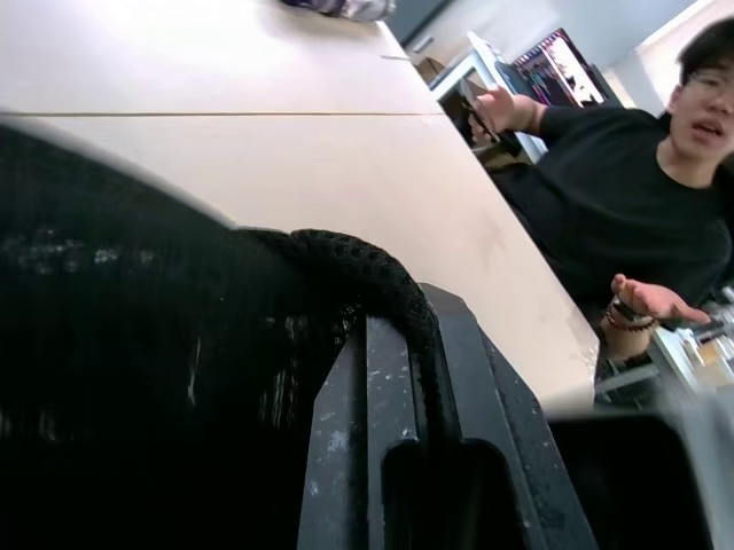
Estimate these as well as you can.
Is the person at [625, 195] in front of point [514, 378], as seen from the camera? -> no
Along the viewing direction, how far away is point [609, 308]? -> 83.0 centimeters
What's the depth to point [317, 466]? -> 5.4 centimeters
